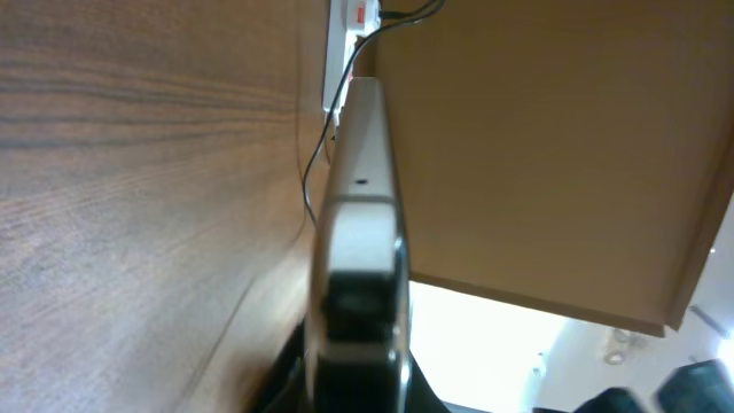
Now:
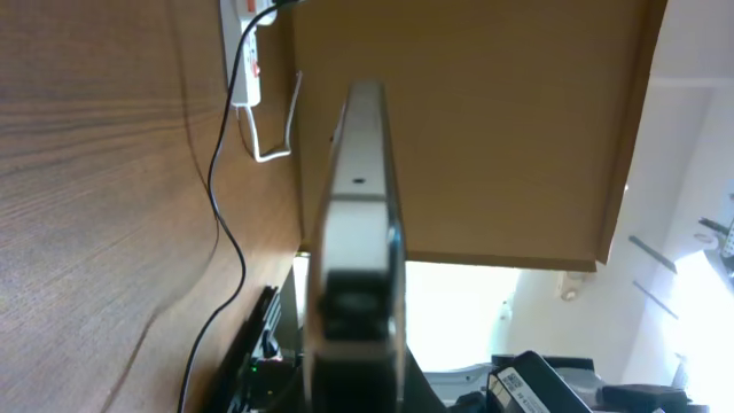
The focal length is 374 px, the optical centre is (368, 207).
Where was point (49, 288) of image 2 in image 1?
[166, 255]
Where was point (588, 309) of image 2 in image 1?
[634, 377]
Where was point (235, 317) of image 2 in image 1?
[292, 318]
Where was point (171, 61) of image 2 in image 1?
[288, 58]
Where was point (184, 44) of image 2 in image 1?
[300, 44]
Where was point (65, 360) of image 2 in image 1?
[164, 329]
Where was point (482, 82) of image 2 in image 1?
[563, 119]
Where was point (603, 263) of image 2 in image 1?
[675, 329]
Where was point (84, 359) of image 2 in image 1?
[177, 332]
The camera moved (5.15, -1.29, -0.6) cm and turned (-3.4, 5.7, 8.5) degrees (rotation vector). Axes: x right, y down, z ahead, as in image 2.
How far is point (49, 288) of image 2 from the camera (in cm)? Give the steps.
In image 1: (166, 255)
Lens distortion: small
With the camera's turn undone = (166, 255) rotated by (3.4, -5.7, -8.5) degrees = (126, 268)
Shift in x = 126 - 49 = 77 px
Pixels from centre = 126 - 368 = -242 px
Depth = (focal length * move right - pixels from centre * move ahead) / shift = (374 * 5.15 - (-242) * (-0.6)) / 77 = (1926.1 - 145.2) / 77 = 1780.9 / 77 = 23.1 cm
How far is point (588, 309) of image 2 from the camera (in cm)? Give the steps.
In image 1: (634, 377)
Lens distortion: small
With the camera's turn undone = (634, 377) rotated by (3.4, -5.7, -8.5) degrees = (595, 306)
Shift in x = 595 - 588 = 7 px, too small to triangulate
Depth by eye ~ 273.1 cm
